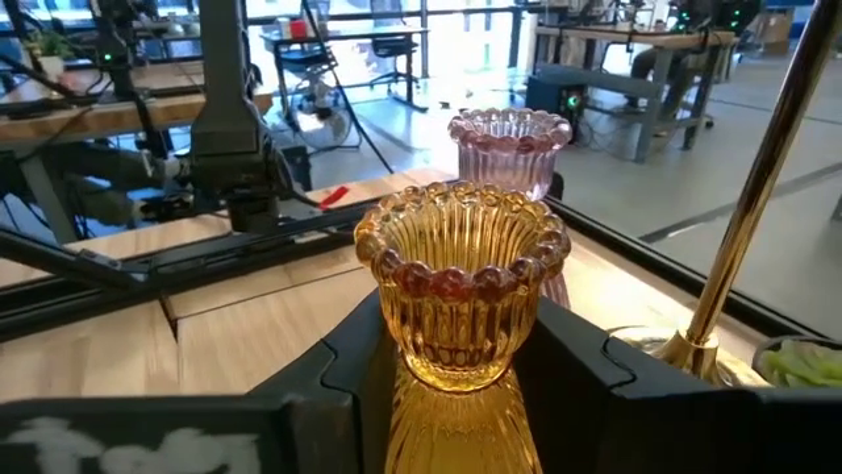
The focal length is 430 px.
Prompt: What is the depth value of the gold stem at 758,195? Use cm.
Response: 11.0 cm

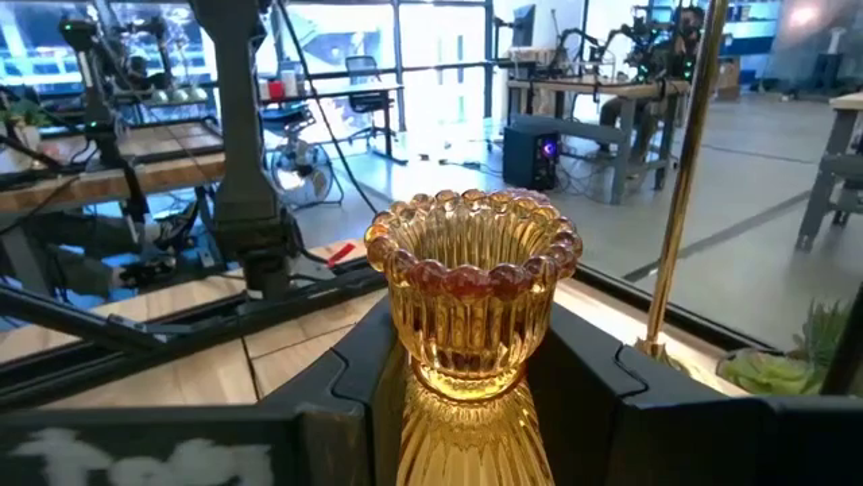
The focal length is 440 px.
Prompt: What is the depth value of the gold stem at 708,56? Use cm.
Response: 15.5 cm

